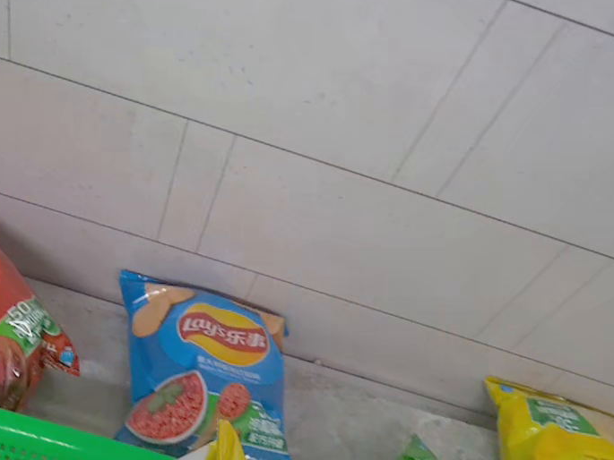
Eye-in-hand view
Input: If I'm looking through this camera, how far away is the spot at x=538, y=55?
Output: 17.3 inches.
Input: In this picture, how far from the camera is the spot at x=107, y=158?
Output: 19.0 inches.
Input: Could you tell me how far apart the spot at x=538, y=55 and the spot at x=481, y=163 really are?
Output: 2.9 inches.
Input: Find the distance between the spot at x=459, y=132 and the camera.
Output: 18.6 inches.
